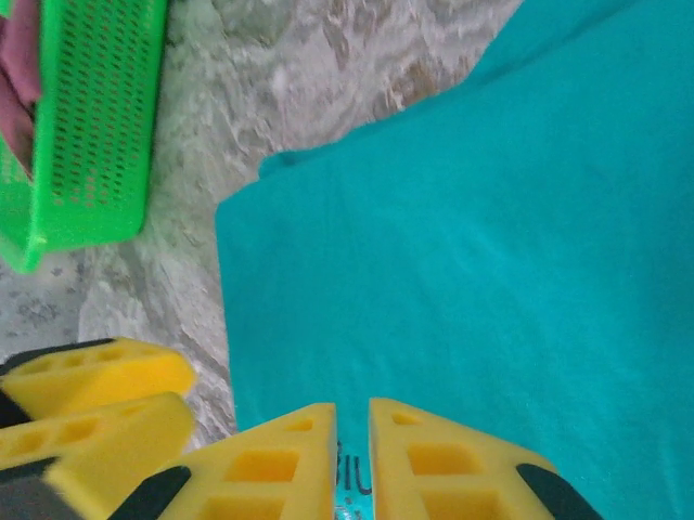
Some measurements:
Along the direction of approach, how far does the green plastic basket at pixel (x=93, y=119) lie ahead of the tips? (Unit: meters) 0.298 m
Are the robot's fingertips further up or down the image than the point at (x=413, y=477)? up
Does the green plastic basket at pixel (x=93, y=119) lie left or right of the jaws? left
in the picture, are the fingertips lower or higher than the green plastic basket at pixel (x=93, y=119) lower
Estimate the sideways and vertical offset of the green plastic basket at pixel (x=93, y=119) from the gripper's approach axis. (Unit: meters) left: 0.212 m, then up: 0.029 m
